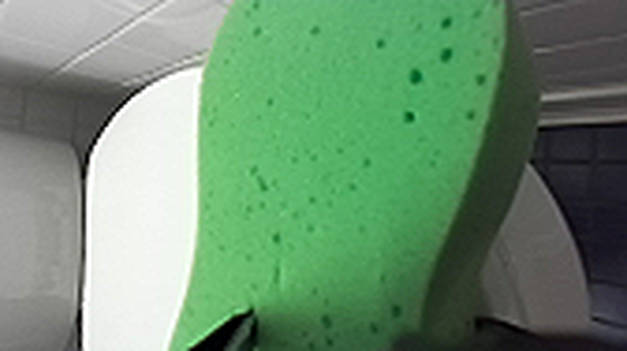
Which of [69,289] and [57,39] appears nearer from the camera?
[57,39]

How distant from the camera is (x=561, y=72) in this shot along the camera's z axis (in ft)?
1.057

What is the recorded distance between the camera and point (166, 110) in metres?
0.285

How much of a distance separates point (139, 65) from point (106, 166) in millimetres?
131

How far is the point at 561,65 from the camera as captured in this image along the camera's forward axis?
1.004 feet

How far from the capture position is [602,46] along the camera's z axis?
10.35 inches

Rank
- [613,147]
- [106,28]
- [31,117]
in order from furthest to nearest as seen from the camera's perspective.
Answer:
[31,117] > [613,147] > [106,28]

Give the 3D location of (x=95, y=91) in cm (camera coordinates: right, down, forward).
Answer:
(-35.6, -14.8, 55.1)

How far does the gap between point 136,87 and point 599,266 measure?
28.13 inches

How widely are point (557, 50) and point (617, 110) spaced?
20.9 centimetres

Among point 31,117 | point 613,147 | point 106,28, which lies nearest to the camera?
point 106,28

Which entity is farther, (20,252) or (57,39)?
(20,252)

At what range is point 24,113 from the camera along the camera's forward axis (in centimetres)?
57.9

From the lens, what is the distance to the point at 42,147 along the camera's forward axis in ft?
1.602

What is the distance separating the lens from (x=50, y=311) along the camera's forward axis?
0.471 meters

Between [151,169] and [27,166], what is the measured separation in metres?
0.300

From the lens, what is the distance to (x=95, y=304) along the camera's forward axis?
0.366m

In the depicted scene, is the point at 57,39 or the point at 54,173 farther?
the point at 54,173

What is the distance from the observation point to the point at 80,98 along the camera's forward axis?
2.024 ft

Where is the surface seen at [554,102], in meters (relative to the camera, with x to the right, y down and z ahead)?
(0.305, -0.093, 0.396)

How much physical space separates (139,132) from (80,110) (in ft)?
1.435

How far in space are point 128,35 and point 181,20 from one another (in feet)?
0.243

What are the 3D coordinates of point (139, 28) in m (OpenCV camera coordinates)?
(-0.148, -0.135, 0.292)
